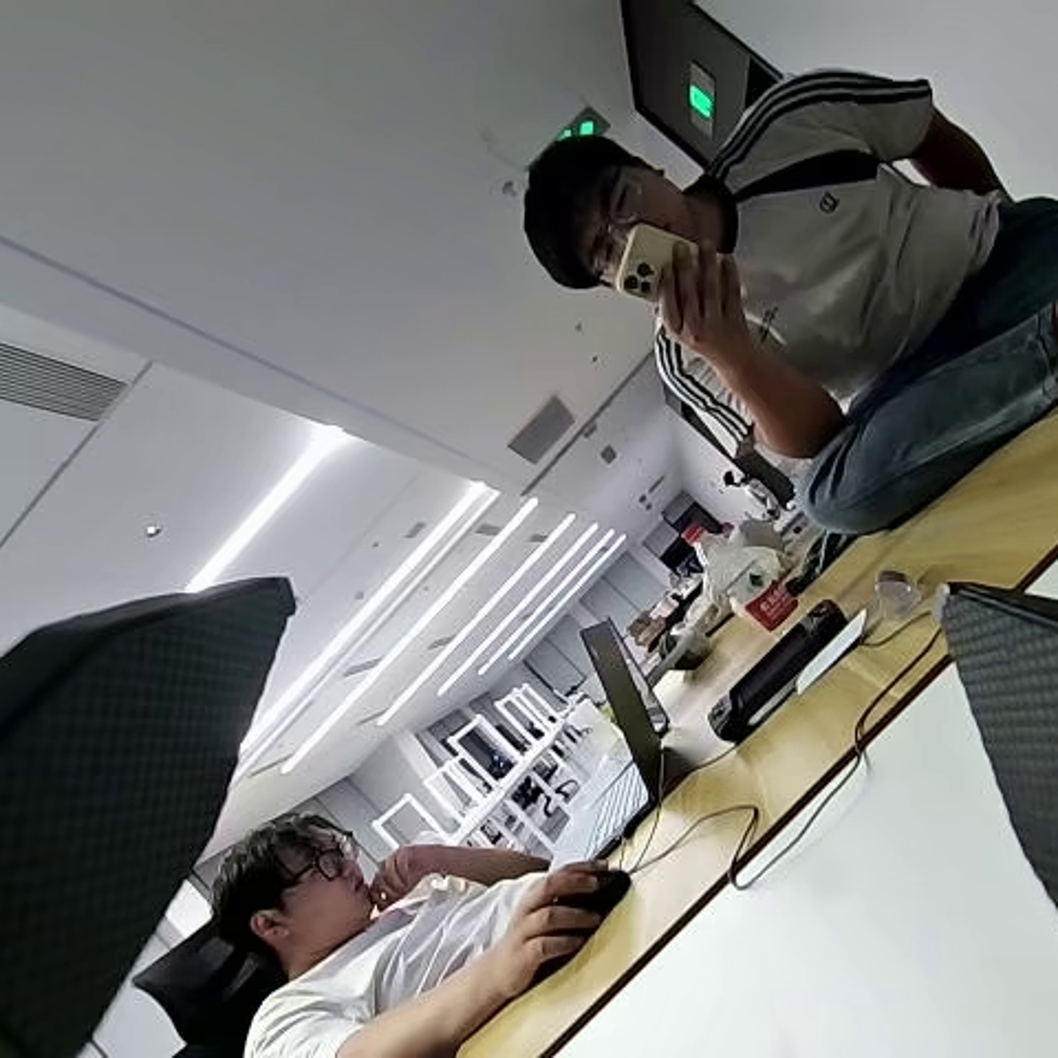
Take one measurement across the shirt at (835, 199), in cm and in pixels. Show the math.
Real span ~ 40.9 cm
Endpoints: (773, 89), (918, 344)
Span in the image = sqrt((918 - 773)**2 + (344 - 89)**2) = 293 px
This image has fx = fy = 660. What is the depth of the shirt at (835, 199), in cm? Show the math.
Distance = focal length * real span / span in the image = 660 * 40.9 / 293 = 92.1 cm
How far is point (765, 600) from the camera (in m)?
0.90
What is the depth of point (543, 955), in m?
0.61
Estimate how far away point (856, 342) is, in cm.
102.9
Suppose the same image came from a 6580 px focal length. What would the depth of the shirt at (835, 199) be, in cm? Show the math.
Distance = focal length * real span / span in the image = 6580 * 40.9 / 293 = 918.5 cm
